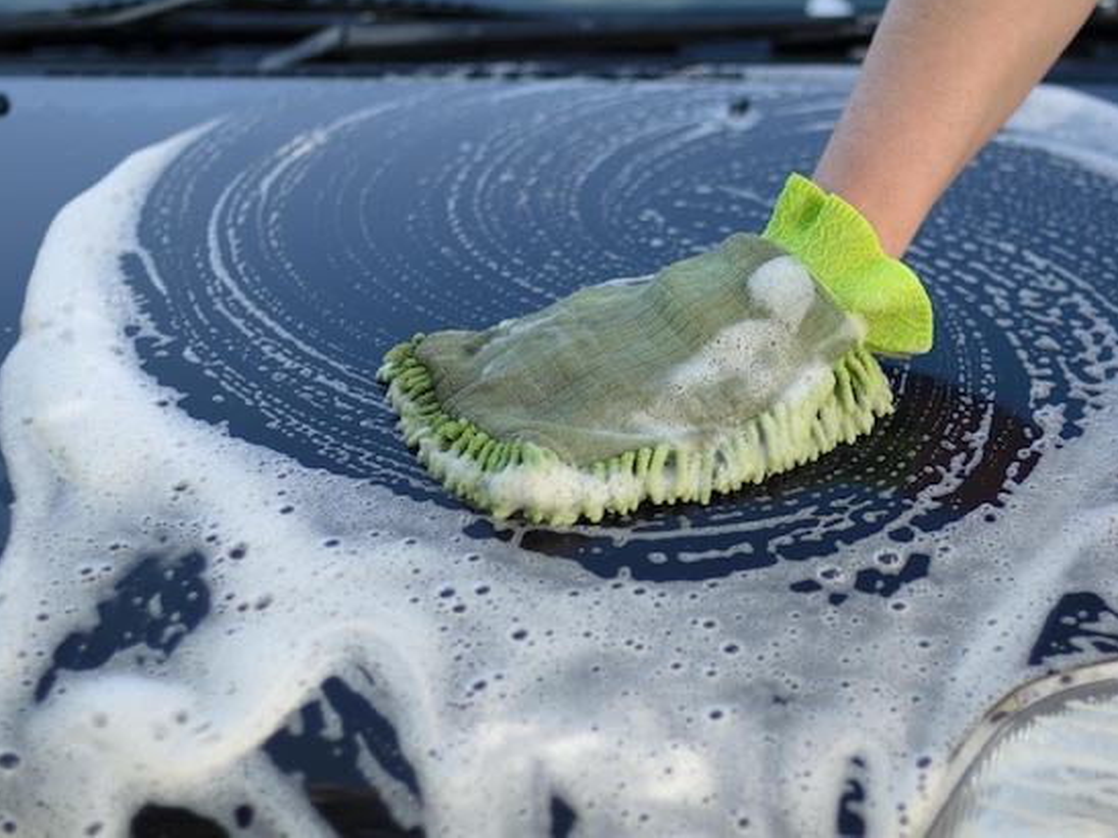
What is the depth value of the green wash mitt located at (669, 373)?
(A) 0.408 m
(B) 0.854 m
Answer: B
